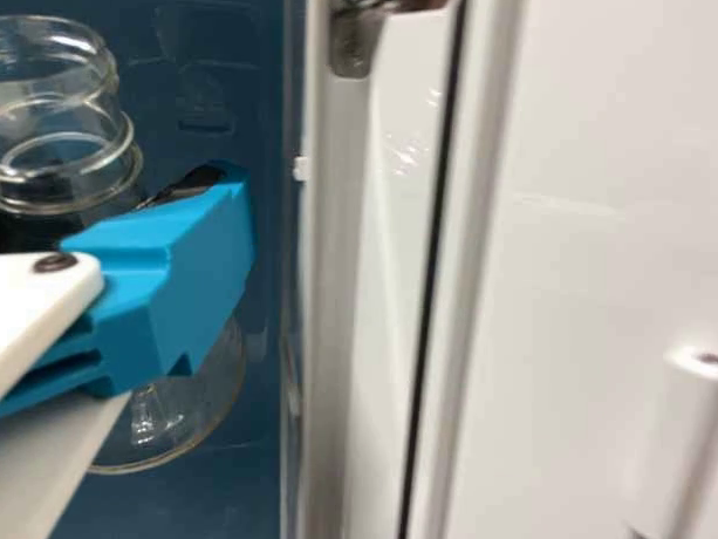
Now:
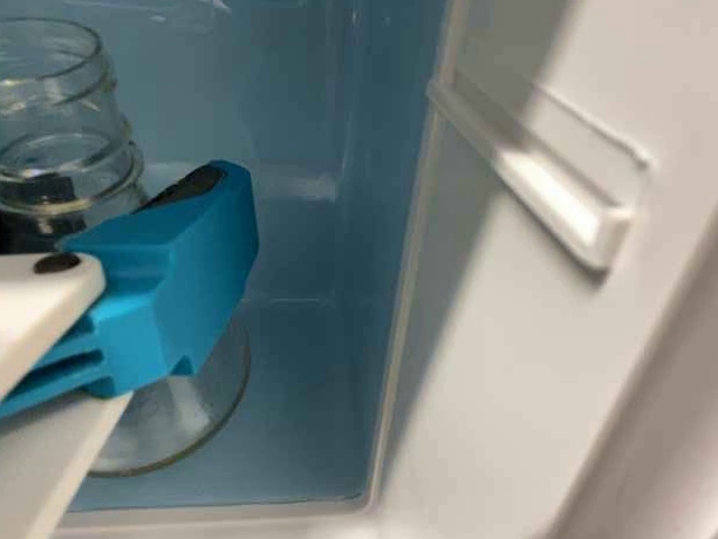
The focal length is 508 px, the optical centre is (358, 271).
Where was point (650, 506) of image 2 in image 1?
[334, 514]
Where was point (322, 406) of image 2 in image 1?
[252, 521]
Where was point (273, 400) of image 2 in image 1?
[217, 520]
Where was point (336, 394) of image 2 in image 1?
[263, 512]
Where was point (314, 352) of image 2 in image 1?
[248, 482]
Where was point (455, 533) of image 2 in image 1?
out of view
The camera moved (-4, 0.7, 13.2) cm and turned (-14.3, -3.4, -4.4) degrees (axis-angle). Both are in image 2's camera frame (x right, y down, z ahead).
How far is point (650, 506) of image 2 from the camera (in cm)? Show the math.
Match in image 1: (334, 514)
Lens distortion: small
With the camera's turn undone = (334, 514) rotated by (14.3, 3.4, 4.4) degrees = (353, 371)
Disparity in x = 353 - 650 = -297 px
Pixels from centre = 353 - 358 = -5 px
Depth = (focal length * move right - pixels from centre * move ahead) / disparity = (508 * (-4) - (-5) * 13.2) / (-297) = (-2032 - (-66)) / (-297) = -1966 / (-297) = 6.6 cm
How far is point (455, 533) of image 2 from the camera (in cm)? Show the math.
Match in image 1: out of view, so can't triangulate
Depth by eye: about 11.3 cm
